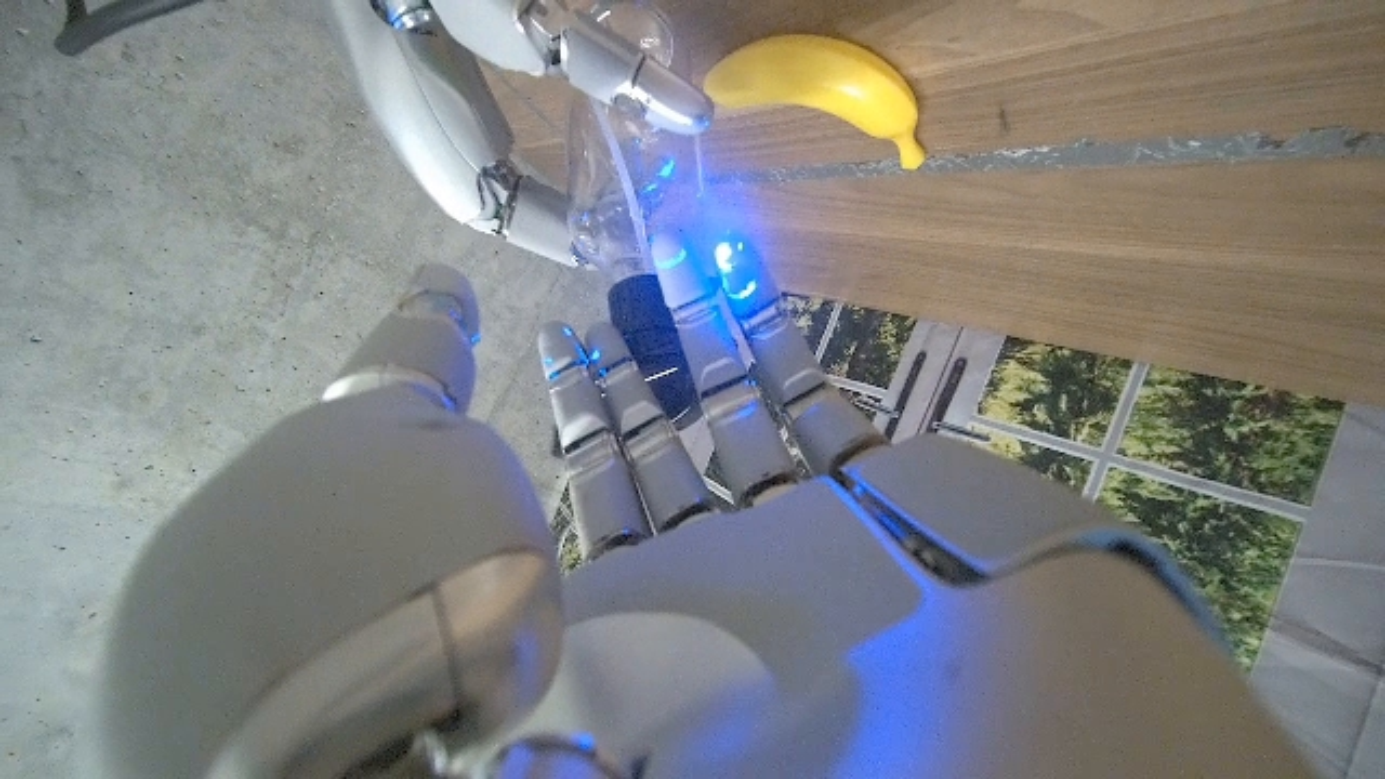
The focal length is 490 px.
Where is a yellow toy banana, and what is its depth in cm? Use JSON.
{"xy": [819, 87], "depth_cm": 30.1}
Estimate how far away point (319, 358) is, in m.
0.728
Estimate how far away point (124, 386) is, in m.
0.608
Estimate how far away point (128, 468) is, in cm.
62.9
